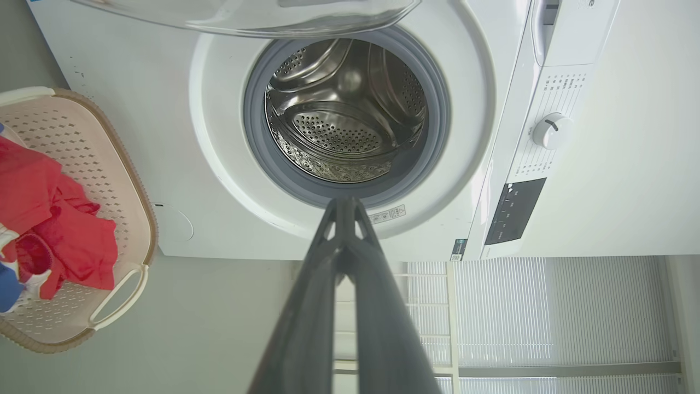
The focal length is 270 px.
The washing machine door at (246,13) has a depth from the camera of thirty-seven centimetres.
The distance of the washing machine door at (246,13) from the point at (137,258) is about forty-three centimetres.
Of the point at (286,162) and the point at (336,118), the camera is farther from the point at (336,118).
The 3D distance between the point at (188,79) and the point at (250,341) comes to one hundred sixteen centimetres.
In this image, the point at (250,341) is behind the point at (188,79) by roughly seventy-seven centimetres.
